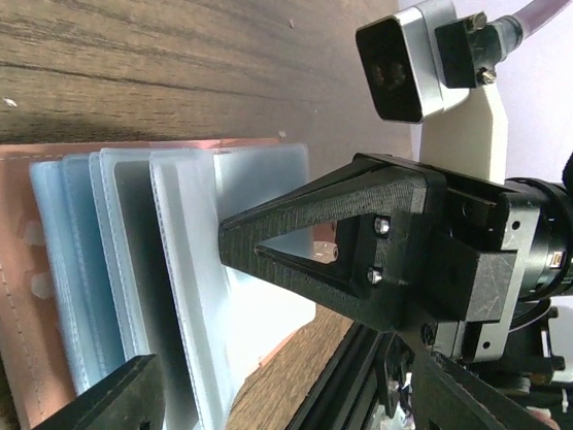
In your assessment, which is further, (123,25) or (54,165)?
(123,25)

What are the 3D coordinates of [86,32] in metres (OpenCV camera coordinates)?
(-0.060, -0.055, 0.122)

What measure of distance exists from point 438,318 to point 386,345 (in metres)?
0.262

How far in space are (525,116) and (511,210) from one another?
60.1cm

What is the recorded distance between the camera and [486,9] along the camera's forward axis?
621mm

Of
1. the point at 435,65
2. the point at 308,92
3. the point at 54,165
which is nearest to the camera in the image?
the point at 54,165

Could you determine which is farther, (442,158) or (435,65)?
(442,158)

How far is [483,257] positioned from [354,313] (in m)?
0.053

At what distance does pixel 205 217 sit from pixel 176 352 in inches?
1.80

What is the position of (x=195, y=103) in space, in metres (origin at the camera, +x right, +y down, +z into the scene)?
(-0.037, -0.045, 0.166)

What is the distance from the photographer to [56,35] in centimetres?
11.3

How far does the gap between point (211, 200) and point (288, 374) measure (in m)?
0.124

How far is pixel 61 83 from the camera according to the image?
0.372 ft

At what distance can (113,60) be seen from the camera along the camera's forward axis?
13.1 centimetres

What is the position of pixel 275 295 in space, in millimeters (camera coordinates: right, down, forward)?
(-5, 38, 188)

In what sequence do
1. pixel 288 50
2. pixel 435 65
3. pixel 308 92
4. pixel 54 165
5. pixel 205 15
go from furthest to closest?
pixel 308 92
pixel 288 50
pixel 205 15
pixel 435 65
pixel 54 165

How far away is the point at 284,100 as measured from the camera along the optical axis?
24.3 centimetres

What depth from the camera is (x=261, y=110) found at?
21.6 centimetres

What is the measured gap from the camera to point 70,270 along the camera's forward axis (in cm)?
9.8

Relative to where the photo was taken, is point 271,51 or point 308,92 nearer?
point 271,51

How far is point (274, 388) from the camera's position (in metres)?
0.208

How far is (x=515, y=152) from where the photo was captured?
2.111 ft

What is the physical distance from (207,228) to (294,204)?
1.31 inches
